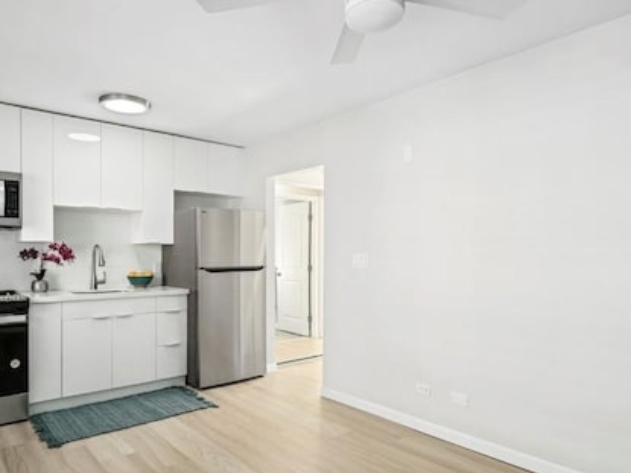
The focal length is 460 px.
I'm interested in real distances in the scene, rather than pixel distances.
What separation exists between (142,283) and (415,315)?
2601 mm

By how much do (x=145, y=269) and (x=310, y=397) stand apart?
210 centimetres

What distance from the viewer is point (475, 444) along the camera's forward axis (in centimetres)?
293

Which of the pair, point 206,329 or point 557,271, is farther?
point 206,329

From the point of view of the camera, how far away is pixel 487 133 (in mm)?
2980

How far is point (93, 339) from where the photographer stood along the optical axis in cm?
367

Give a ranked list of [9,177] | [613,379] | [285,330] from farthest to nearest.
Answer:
[285,330] → [9,177] → [613,379]

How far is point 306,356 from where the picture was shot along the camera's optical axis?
5.49 metres

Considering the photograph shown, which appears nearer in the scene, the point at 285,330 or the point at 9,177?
the point at 9,177

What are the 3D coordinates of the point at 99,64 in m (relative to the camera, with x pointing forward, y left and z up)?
(2.84, 1.36, 1.08)

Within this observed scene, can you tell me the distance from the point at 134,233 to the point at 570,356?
376 centimetres

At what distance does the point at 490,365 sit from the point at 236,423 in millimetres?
1825

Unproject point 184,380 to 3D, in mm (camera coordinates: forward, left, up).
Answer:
(4327, 1274, -1403)

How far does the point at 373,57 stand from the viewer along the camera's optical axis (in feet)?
9.32

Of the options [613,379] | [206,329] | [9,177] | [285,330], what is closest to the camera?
[613,379]

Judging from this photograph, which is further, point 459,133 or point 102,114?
point 102,114

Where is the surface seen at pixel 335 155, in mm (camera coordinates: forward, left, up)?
(4001, -163, 694)

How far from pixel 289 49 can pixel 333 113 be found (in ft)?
4.17

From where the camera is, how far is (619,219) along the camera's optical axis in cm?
242

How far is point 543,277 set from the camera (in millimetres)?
2694

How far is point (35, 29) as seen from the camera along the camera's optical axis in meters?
2.39

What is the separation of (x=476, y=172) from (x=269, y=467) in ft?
7.34

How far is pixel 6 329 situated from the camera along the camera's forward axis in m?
3.17
